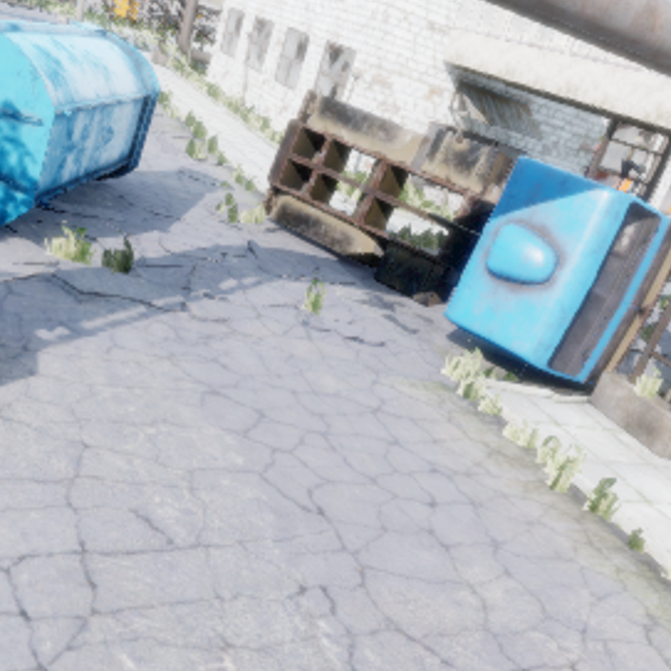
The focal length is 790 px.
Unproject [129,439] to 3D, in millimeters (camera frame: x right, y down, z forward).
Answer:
(-2012, 1045, 7632)

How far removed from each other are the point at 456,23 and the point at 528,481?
2185cm

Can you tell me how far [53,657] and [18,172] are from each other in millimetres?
8163

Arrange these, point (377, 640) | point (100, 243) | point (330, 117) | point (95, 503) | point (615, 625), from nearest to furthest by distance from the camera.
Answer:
point (377, 640) → point (95, 503) → point (615, 625) → point (100, 243) → point (330, 117)

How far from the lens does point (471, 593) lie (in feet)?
22.9

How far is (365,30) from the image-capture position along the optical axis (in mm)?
27648

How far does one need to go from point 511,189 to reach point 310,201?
548 centimetres

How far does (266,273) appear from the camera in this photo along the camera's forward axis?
14.4 metres

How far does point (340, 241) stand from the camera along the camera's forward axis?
55.2 ft

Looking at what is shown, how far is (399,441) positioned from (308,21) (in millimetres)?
26320

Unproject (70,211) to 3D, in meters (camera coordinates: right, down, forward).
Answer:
(-4.56, -2.05, 13.84)

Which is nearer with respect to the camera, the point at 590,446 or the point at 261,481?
the point at 261,481

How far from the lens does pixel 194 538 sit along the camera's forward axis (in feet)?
21.2

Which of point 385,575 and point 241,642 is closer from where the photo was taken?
point 241,642

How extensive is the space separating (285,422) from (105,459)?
95.7 inches

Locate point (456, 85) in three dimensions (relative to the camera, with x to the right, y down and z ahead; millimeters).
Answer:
(4172, -8480, 28681)

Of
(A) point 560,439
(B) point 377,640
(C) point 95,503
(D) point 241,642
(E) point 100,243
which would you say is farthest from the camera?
(E) point 100,243

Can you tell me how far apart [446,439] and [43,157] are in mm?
6757

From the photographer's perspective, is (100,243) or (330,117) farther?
(330,117)

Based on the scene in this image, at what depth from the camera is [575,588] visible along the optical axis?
761 cm

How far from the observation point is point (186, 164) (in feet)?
70.4

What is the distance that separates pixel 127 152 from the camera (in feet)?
53.0

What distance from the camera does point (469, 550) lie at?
7.65m
